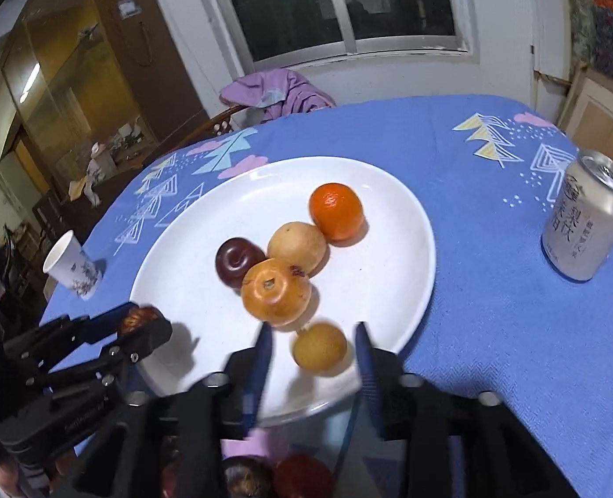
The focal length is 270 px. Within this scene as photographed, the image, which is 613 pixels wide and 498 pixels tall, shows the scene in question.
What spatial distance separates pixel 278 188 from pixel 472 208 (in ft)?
0.647

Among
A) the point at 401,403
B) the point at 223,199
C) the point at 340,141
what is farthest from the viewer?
the point at 340,141

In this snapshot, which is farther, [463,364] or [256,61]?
[256,61]

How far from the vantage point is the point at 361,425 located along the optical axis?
5.15 inches

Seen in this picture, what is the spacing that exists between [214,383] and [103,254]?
0.429m

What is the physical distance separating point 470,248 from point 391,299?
8.7 centimetres

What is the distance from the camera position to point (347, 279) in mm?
196

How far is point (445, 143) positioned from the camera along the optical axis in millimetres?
289

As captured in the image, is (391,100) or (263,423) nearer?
(263,423)

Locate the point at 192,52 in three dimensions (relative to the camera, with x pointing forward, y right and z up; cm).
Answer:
(100.6, -57.6, 99.7)

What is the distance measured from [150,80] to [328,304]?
1268 millimetres

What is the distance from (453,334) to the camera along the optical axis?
15.0 cm

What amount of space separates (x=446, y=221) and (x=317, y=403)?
0.596ft

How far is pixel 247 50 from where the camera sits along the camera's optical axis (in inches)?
43.78

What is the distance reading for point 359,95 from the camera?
1.086 m

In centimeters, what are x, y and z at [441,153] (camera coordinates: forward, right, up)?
(27.8, 15.9, 11.6)

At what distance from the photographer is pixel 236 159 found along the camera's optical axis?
0.406m

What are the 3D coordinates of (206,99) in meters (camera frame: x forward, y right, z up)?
(1.219, -0.537, 0.806)

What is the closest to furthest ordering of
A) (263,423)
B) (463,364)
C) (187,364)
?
(263,423) → (463,364) → (187,364)

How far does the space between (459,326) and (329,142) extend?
0.291 metres

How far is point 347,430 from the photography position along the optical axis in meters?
0.131

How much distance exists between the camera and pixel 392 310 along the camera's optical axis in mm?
159

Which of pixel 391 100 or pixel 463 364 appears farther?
pixel 391 100
